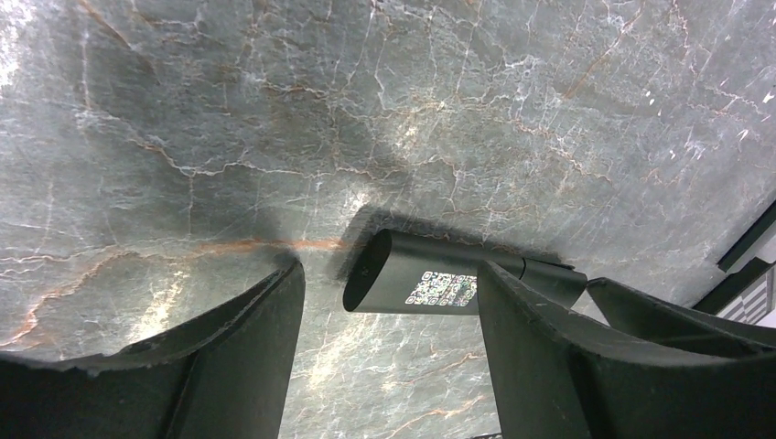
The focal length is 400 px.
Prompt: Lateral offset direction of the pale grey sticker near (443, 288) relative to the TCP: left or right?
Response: right

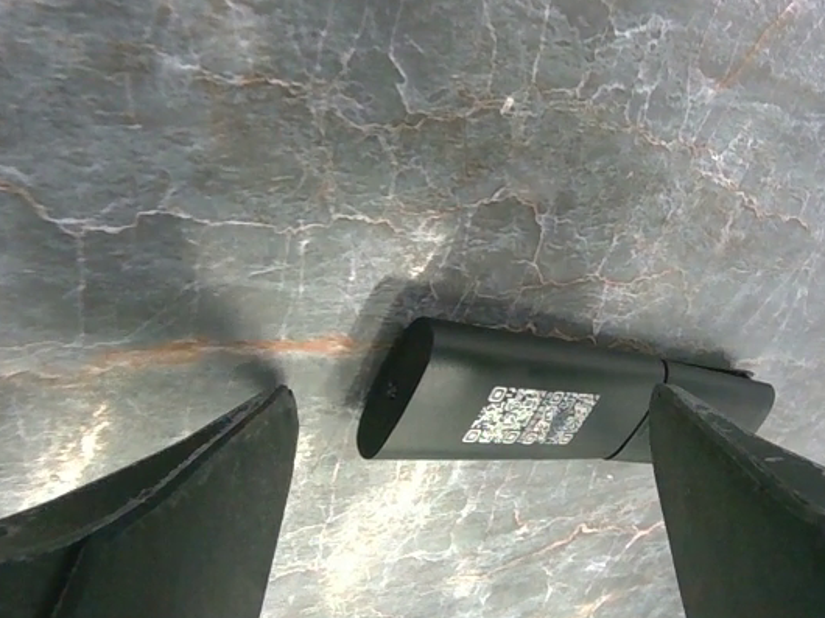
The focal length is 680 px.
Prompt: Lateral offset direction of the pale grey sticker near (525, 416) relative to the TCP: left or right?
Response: right

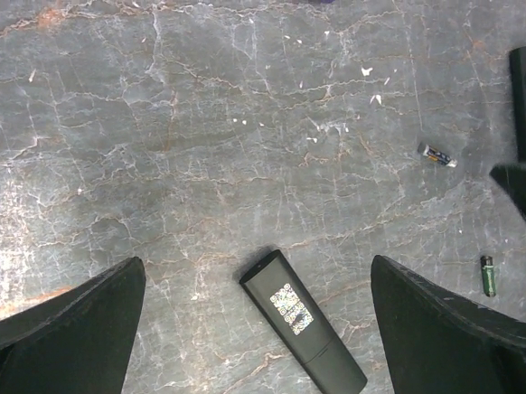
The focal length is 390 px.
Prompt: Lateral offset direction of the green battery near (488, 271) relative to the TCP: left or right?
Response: right

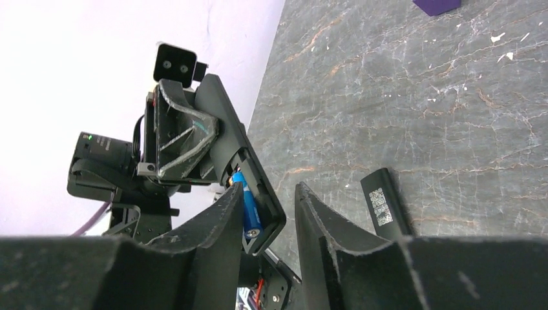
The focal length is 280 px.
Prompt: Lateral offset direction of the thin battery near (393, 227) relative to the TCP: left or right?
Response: right

